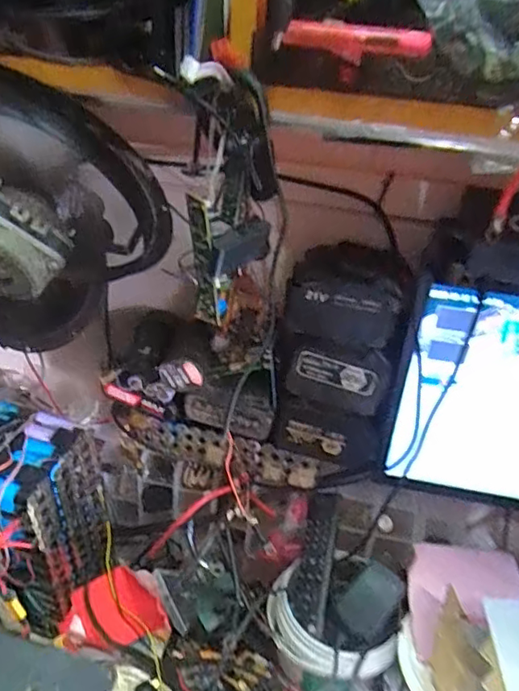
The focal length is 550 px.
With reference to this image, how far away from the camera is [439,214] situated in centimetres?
56.1

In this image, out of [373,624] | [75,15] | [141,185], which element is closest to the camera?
[75,15]

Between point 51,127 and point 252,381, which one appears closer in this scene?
point 51,127

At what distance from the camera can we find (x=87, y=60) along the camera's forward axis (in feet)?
1.239

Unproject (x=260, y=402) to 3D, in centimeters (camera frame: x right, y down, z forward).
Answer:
(0.1, 6.7, 64.9)

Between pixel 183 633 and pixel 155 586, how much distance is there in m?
0.072

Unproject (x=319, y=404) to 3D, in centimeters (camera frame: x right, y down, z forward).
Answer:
(6.8, 6.7, 62.3)

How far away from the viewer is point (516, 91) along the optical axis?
320 mm

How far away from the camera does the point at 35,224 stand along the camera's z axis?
1.476ft

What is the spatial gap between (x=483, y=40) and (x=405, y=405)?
38.2 cm

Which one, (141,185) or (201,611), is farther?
(201,611)

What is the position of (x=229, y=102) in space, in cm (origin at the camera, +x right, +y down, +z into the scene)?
(-2.0, -15.9, 36.1)

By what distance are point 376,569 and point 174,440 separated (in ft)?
0.951

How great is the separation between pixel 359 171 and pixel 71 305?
34.3 cm

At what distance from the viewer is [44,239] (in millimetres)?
458

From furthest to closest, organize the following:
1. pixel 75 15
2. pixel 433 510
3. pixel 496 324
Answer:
pixel 433 510, pixel 496 324, pixel 75 15

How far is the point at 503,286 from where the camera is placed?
0.465 m

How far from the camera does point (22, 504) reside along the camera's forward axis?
55.1 cm

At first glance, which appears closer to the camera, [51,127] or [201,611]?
[51,127]

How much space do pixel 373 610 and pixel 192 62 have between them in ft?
1.820

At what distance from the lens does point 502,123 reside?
333 millimetres

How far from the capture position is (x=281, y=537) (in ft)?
2.261

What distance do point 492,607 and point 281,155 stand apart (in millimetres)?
507
